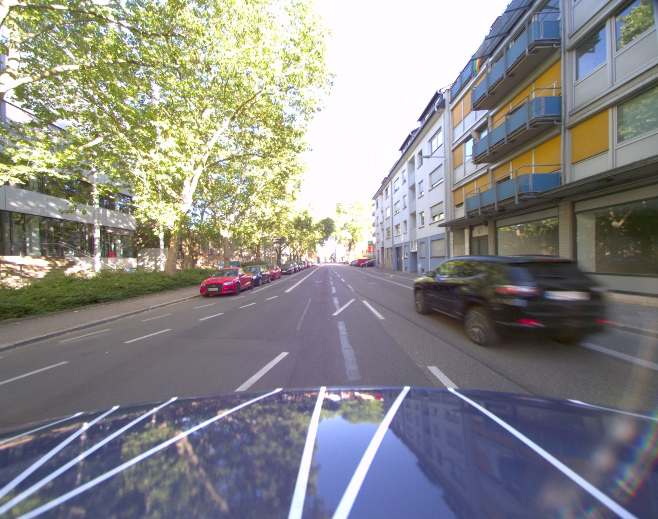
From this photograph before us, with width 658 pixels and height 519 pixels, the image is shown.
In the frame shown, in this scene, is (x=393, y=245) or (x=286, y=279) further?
(x=393, y=245)

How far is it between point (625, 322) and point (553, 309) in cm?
58

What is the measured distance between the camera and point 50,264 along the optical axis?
14.7 meters

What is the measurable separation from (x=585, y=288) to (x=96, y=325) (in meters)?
10.8

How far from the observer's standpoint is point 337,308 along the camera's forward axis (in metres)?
8.67

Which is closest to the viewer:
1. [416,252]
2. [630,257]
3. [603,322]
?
[603,322]

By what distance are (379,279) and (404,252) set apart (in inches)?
321

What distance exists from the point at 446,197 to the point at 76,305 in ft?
66.0

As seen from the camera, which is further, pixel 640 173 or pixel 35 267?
pixel 35 267

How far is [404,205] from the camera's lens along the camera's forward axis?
28178 mm

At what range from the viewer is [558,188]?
925cm

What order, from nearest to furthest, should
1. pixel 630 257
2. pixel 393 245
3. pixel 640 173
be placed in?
pixel 640 173 → pixel 630 257 → pixel 393 245

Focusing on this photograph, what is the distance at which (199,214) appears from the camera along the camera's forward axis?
3891cm

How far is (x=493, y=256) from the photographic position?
43.0 ft

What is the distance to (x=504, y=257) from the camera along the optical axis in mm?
13003

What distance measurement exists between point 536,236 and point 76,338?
18.7 m

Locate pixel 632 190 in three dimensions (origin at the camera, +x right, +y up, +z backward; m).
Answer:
(8.61, 1.94, -7.26)

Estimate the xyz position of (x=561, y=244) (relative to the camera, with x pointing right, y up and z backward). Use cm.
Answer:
(858, 57, -935)

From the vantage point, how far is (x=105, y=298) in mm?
9686

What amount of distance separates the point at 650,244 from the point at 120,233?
40.3 m

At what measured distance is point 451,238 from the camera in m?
17.3

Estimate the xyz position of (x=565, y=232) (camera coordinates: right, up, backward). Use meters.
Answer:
(8.57, 0.96, -9.20)
